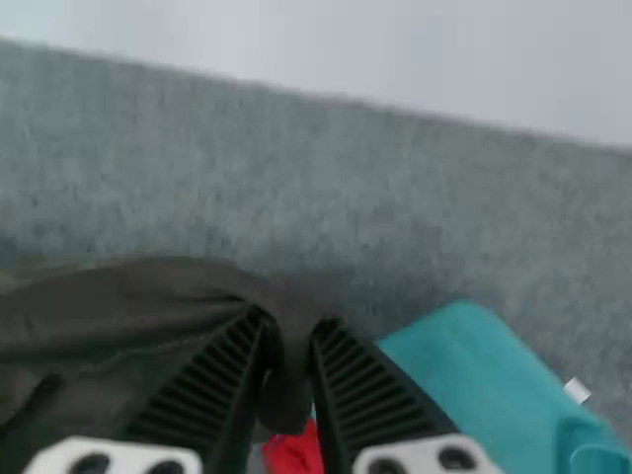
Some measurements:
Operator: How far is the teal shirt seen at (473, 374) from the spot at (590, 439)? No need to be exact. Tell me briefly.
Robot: Somewhere around 7cm.
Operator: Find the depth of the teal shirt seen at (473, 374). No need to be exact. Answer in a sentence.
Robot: The depth is 29cm.
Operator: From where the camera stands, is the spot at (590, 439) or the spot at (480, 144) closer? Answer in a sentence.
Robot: The spot at (590, 439) is in front.
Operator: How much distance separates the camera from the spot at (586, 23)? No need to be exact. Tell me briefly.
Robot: Somewhere near 39cm.
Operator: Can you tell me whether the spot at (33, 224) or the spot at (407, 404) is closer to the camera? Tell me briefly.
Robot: Should be the spot at (407, 404).
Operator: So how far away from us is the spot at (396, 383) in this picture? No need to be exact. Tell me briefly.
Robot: About 10cm.
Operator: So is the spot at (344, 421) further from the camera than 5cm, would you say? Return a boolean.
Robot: True
